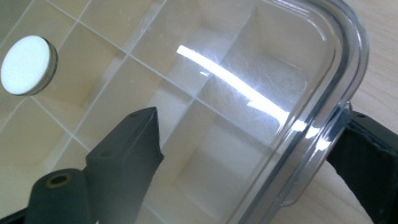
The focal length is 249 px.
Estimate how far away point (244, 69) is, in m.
0.180
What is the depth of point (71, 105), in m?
0.205
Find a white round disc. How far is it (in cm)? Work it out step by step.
Location: (28, 66)
Opposite edges: (8, 91), (48, 41)
Apparent span = sqrt((48 - 8)^2 + (91 - 41)^2) = 64 px
True span: about 3.5 cm
Distance from the camera = focal length * true span / apparent span = 249 * 3.5 / 64 = 13.6 cm
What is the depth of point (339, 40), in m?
0.095
